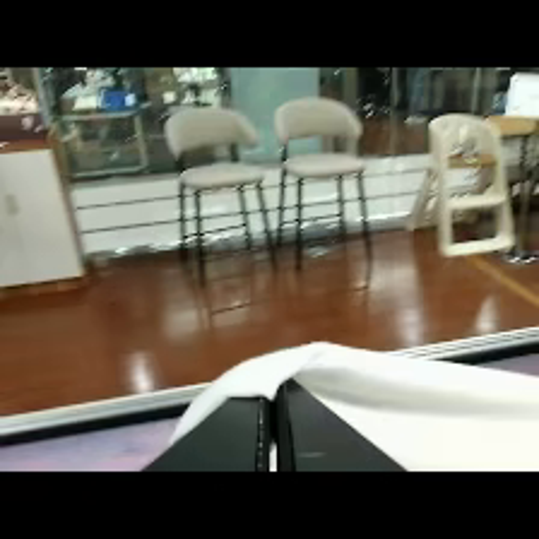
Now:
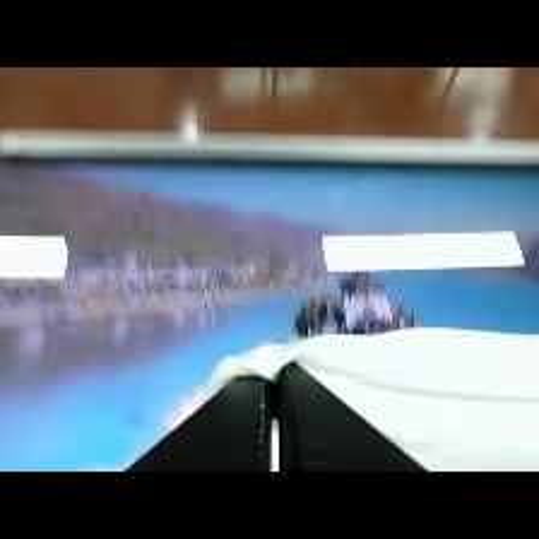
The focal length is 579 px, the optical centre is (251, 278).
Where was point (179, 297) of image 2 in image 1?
out of view
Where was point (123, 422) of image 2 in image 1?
out of view
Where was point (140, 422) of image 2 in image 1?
out of view
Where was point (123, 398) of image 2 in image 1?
out of view
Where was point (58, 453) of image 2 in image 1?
out of view
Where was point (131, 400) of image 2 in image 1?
out of view
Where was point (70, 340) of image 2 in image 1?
out of view
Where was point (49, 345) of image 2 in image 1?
out of view
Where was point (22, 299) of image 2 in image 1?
out of view
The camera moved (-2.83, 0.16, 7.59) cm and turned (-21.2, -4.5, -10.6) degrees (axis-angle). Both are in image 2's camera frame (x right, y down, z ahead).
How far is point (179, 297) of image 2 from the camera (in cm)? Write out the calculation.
Match in image 1: out of view, so can't triangulate
Estimated depth ≈ 89.8 cm
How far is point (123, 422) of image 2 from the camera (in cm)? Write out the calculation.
Match in image 1: out of view, so can't triangulate
Estimated depth ≈ 75.6 cm
